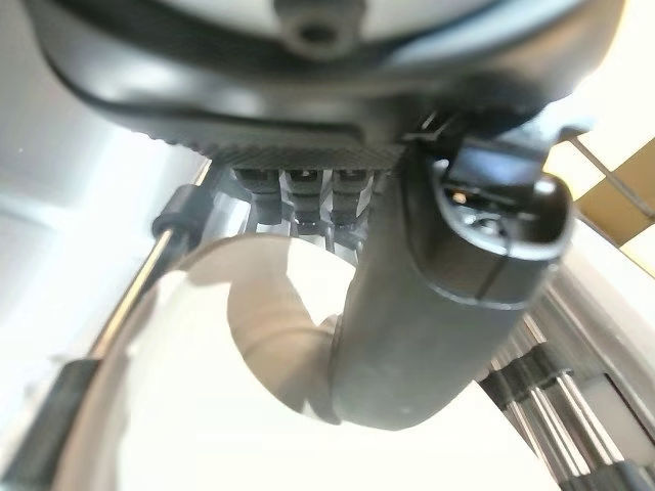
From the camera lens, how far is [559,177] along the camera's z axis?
5.3 cm

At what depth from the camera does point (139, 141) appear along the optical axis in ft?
0.822

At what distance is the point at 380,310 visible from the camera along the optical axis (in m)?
0.061

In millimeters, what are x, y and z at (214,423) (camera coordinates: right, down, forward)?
(-37, 48, 91)

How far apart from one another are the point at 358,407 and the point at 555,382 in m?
0.138

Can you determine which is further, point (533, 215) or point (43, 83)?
point (43, 83)

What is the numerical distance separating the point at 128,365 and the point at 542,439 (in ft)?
0.612

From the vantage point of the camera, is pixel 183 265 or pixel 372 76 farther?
pixel 183 265

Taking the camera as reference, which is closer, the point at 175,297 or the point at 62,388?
the point at 62,388

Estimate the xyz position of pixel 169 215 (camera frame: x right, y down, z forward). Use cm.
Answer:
(-6.4, -1.7, 11.5)

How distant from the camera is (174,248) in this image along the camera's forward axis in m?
0.111

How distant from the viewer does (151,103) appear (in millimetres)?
52

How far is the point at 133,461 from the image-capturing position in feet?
0.235

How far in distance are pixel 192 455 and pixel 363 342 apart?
5.8 centimetres

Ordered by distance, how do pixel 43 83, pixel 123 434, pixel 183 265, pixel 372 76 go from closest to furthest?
1. pixel 372 76
2. pixel 123 434
3. pixel 183 265
4. pixel 43 83

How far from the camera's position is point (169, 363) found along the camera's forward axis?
9.3cm

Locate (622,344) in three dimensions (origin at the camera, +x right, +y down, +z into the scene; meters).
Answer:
(0.164, 0.049, 0.182)

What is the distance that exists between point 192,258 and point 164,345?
1.22 inches

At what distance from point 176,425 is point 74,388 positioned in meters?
0.029

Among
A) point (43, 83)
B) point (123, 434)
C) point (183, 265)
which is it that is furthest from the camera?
point (43, 83)

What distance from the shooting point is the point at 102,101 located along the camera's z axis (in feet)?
0.170

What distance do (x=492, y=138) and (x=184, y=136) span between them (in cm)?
5.6

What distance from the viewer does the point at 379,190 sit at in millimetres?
117
